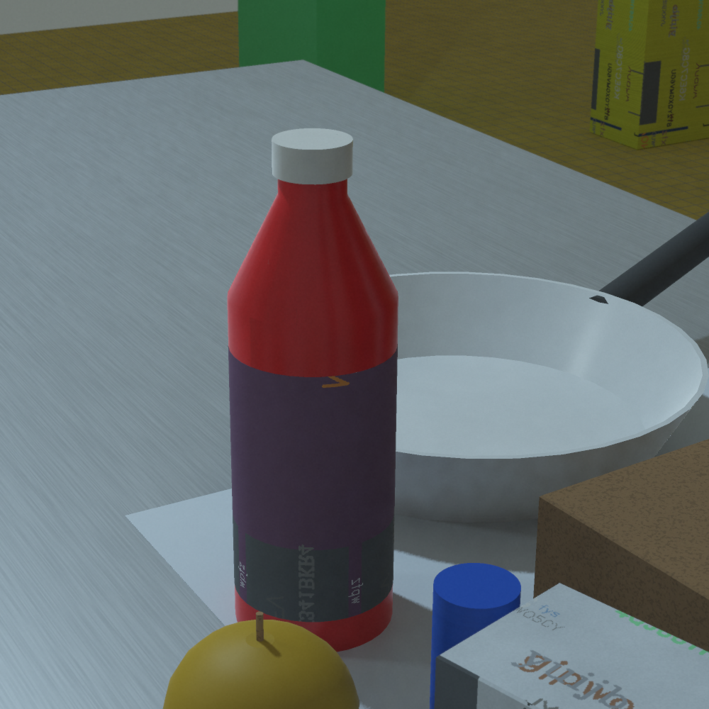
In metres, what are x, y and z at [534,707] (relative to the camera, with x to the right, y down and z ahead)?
(0.052, 0.102, 0.456)

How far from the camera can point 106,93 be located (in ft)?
4.897

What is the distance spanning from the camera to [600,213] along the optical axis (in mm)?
1166

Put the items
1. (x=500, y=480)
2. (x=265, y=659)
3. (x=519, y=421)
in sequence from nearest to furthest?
(x=265, y=659) < (x=500, y=480) < (x=519, y=421)

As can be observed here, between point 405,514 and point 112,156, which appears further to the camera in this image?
point 112,156

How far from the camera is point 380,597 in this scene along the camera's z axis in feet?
2.098

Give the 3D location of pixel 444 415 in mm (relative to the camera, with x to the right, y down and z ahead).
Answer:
(47, 32, 831)

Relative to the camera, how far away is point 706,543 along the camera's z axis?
1.947 ft

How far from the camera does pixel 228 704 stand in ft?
1.684

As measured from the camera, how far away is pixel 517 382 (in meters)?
0.871

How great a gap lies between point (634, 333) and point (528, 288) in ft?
0.241

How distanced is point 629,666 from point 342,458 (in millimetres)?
163

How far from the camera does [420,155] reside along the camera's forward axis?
1.305m

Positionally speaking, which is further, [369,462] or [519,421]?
[519,421]

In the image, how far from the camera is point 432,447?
0.797 meters

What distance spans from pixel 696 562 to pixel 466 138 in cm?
81.8

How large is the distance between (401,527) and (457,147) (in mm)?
655

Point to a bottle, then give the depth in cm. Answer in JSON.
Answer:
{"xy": [313, 405], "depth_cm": 59.1}
